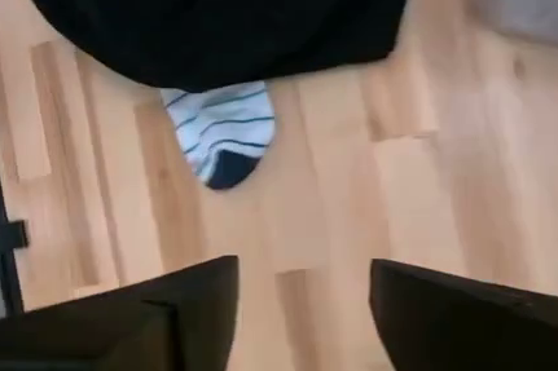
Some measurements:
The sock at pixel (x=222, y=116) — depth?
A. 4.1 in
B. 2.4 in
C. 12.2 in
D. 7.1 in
C.
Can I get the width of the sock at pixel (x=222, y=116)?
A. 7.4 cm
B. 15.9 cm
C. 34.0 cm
A.
